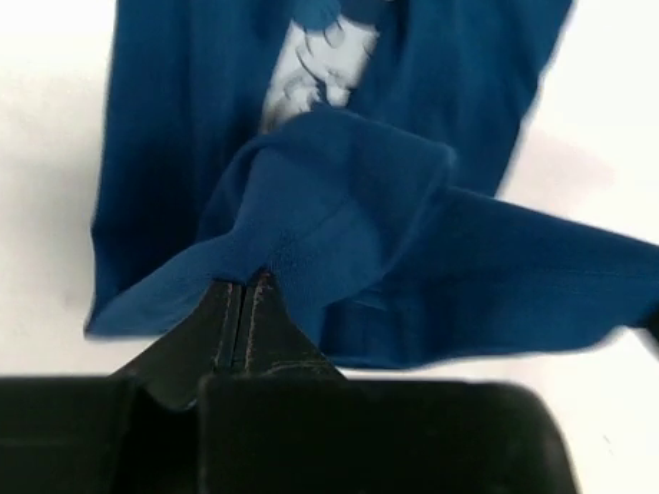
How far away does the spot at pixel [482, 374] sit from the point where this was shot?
Estimated at 0.394 m.
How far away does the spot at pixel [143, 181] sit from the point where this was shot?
Estimated at 0.249 m.
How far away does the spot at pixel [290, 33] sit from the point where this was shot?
Estimated at 0.248 m.
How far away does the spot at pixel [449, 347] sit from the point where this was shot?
Estimated at 0.207 m.
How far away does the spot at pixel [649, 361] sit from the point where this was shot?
Estimated at 0.446 m.
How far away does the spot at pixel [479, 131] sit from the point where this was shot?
Estimated at 0.300 m.
